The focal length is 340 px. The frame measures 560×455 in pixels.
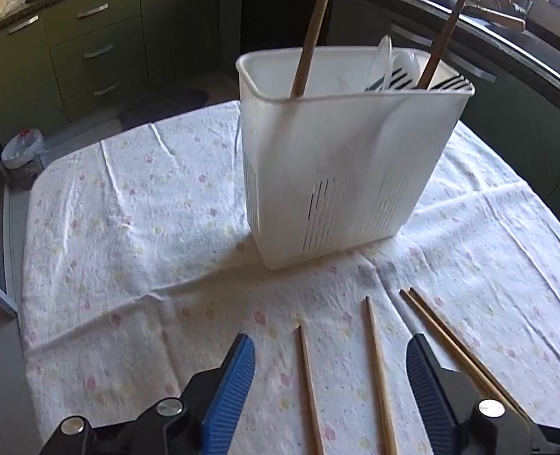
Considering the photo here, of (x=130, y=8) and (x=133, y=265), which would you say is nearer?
(x=133, y=265)

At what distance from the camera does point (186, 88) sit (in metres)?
1.832

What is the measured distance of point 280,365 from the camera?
23.1cm

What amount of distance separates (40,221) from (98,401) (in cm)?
21.3

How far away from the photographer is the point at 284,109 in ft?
0.517

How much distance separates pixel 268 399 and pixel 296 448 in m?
0.040

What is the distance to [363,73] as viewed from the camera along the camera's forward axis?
0.218 meters

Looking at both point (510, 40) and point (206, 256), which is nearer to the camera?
point (206, 256)

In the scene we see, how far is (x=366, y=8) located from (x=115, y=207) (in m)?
0.856

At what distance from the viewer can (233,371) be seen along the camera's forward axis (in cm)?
9.5

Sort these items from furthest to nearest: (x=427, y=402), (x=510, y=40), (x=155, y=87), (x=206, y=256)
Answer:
(x=155, y=87) → (x=510, y=40) → (x=206, y=256) → (x=427, y=402)

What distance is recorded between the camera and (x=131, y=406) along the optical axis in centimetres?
20.5

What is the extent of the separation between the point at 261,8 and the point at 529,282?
1.393 m

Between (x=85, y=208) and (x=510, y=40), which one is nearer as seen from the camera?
(x=85, y=208)

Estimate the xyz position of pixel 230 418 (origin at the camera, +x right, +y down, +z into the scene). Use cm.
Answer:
(-1.5, 5.2, 8.3)

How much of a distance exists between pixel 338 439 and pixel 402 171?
0.632 feet

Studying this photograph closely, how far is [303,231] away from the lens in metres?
0.248

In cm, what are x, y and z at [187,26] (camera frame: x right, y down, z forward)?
(-51.3, -105.1, 153.1)

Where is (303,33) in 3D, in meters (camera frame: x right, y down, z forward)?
(0.059, -0.697, 1.086)

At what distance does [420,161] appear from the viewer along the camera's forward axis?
0.226m

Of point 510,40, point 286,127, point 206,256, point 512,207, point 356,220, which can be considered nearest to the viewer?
point 286,127

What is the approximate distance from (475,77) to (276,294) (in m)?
0.685

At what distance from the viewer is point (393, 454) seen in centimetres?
18.4
